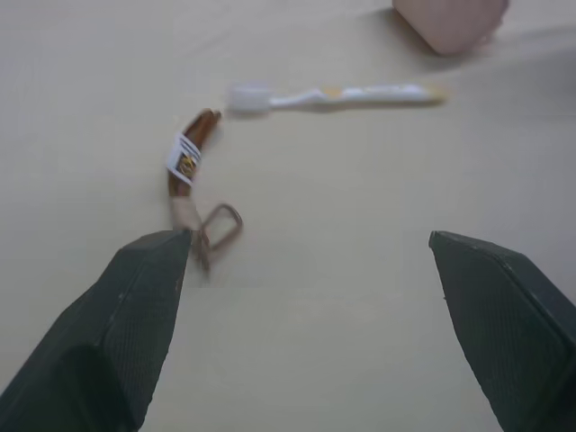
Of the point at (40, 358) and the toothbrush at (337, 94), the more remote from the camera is the toothbrush at (337, 94).
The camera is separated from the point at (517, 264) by 7.2 cm.
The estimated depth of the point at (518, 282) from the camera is 6.7 cm.
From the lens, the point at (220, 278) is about 21.5 cm away.
